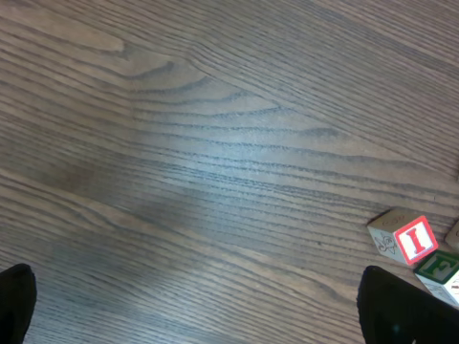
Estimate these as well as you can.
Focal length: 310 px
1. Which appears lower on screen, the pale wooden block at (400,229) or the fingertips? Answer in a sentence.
The fingertips are lower in the image.
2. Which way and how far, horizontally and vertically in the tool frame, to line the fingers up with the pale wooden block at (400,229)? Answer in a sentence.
Aligning the claw with the pale wooden block at (400,229) in gripper coordinates takes 16.0 centimetres to the right and 7.0 centimetres down.
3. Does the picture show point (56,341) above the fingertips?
No.
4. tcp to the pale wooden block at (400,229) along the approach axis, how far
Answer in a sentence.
Ignoring sideways offset, the pale wooden block at (400,229) is ahead of the fingertips along the gripper's axis by 12.2 centimetres.
